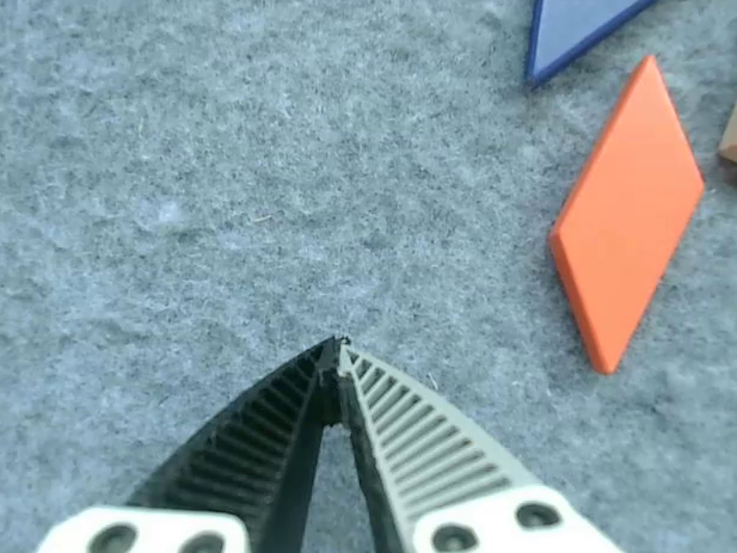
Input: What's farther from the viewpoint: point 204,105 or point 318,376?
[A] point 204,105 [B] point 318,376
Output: [A] point 204,105
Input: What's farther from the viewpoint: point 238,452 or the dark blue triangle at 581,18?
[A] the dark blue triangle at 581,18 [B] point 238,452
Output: [A] the dark blue triangle at 581,18
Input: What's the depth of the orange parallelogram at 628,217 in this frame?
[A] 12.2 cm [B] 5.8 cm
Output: [A] 12.2 cm
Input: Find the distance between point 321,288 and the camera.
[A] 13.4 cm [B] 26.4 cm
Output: [A] 13.4 cm
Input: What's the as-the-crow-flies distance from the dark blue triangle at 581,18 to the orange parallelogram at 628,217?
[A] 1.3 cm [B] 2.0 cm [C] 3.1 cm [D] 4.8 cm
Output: [D] 4.8 cm
